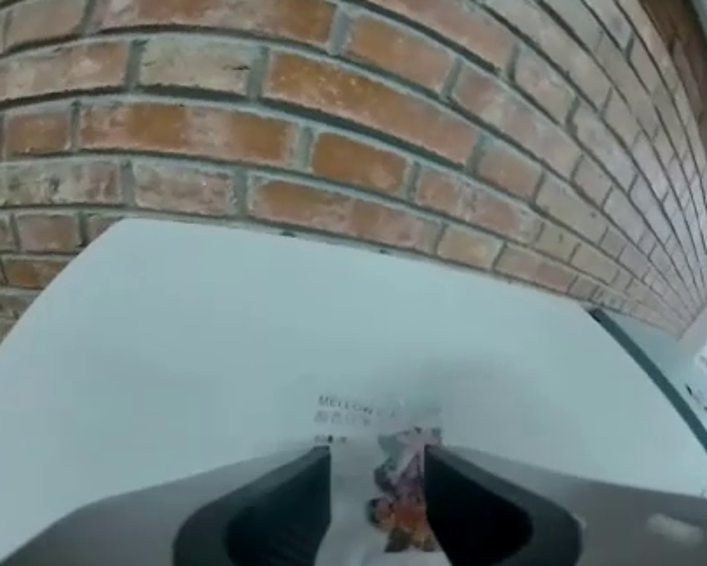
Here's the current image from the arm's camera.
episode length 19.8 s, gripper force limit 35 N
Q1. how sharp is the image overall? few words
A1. Soft, somewhat blurry

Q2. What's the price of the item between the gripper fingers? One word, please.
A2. Unknown

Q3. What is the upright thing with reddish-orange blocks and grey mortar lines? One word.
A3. Wall

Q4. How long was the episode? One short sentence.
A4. The episode lasted 19.8 s.

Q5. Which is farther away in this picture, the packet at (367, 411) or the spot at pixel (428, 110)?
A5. The spot at pixel (428, 110)

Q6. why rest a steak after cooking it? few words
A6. So it keeps its juices

